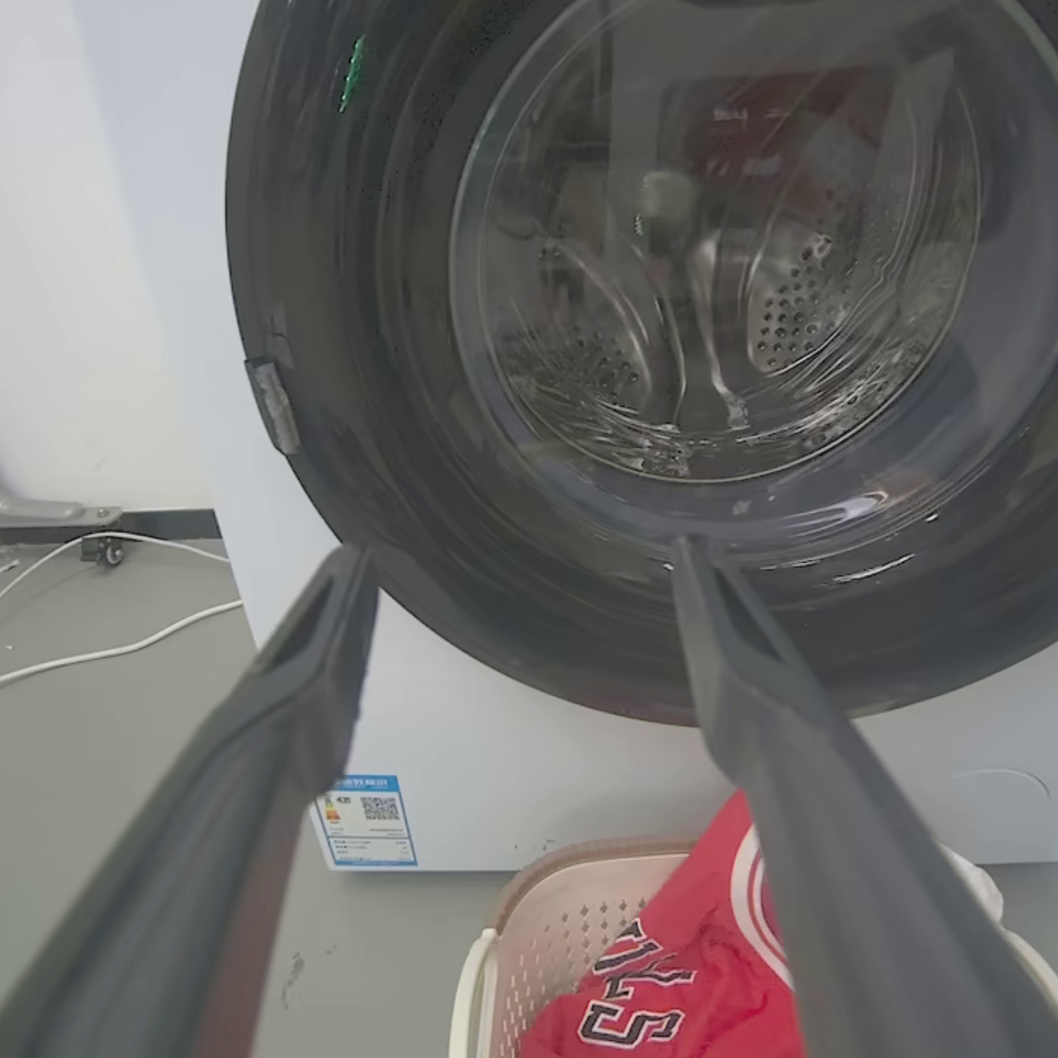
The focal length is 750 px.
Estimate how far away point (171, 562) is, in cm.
111.4
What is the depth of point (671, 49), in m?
0.33
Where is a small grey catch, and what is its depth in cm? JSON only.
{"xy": [273, 407], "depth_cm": 36.0}
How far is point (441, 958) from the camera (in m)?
0.57
